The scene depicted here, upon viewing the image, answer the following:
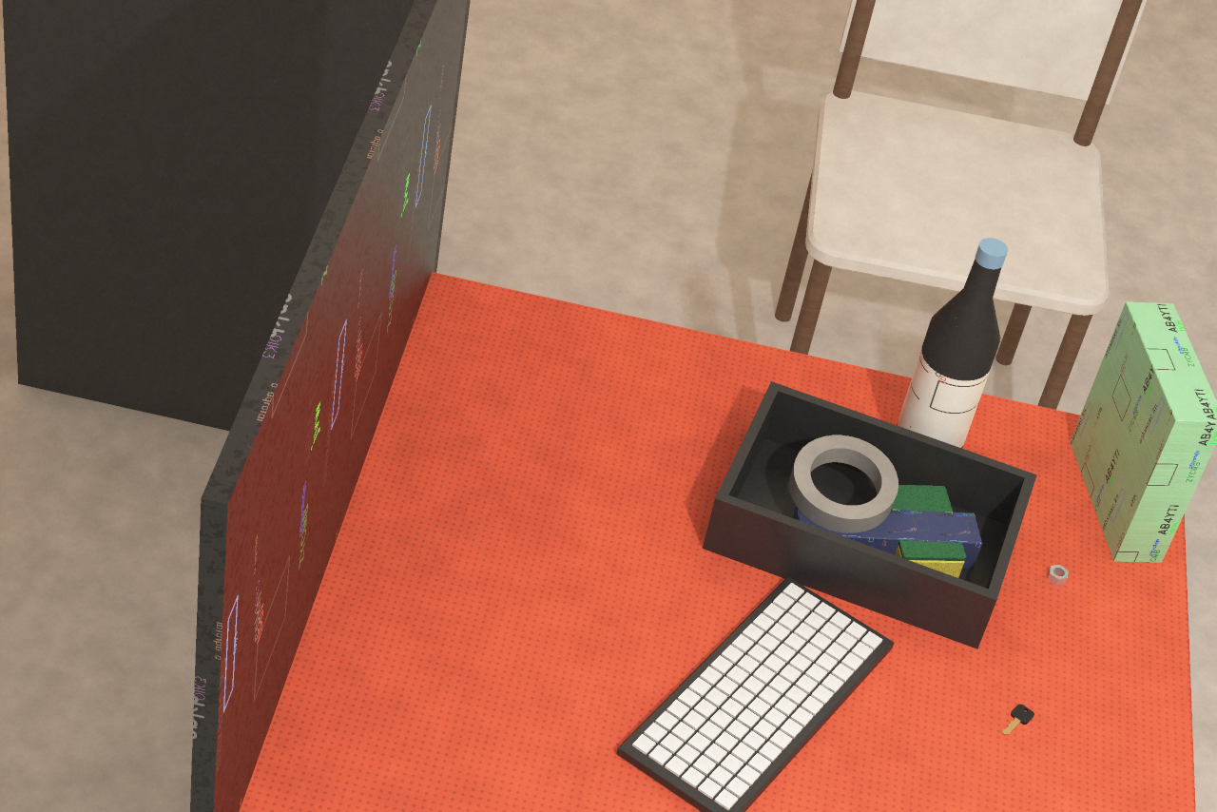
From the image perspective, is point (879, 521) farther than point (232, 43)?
No

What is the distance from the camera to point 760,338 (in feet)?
12.344

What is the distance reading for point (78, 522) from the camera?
3243 mm

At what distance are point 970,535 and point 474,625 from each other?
53.3 centimetres

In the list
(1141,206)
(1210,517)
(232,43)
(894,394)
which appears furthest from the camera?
(1141,206)

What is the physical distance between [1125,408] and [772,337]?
1.391 meters

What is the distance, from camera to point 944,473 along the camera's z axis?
2429mm

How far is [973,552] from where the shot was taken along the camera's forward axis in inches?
93.21

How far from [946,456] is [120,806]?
1.192 m

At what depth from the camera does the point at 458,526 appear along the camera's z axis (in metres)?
2.326

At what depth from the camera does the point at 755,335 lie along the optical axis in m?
3.766

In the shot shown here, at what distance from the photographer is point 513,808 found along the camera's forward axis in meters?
2.077

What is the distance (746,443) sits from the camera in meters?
2.370

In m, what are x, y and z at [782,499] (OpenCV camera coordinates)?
(0.187, 0.100, 2.420)

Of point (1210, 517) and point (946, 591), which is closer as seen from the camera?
point (946, 591)

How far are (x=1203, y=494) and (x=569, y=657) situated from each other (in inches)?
68.44

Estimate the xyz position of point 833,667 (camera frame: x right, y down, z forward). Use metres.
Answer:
(0.223, 0.260, 2.241)
